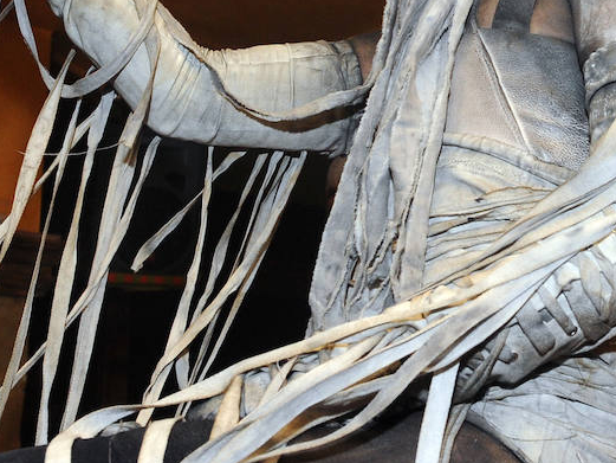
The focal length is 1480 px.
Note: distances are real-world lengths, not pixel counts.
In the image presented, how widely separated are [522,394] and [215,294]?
0.53 meters

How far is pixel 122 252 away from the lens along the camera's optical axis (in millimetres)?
5743

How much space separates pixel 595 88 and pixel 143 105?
50cm

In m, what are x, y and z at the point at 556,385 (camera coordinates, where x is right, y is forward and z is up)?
(0.21, 1.27, -0.13)

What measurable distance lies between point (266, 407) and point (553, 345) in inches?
9.0

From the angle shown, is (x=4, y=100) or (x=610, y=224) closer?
(x=610, y=224)

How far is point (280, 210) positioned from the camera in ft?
5.41

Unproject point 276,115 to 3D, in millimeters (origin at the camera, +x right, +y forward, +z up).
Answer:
(-33, 1526, 120)

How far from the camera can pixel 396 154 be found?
1.35 metres

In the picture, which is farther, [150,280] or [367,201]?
[150,280]

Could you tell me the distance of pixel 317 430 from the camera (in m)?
1.25

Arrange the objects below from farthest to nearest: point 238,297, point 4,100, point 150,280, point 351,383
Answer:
point 150,280 → point 4,100 → point 238,297 → point 351,383

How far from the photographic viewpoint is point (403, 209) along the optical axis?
4.35 feet

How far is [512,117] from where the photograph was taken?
1358 millimetres

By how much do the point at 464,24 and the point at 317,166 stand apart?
6457 millimetres

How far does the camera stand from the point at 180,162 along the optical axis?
4.64m

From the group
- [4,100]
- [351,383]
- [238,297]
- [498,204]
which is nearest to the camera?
[351,383]

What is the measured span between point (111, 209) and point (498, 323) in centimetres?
58

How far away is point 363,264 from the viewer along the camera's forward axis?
1378mm

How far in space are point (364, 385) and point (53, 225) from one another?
426cm

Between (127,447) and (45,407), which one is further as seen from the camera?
(45,407)

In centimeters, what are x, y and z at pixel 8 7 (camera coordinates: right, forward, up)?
(-33, 161, 24)

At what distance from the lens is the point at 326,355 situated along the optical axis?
1.24 metres
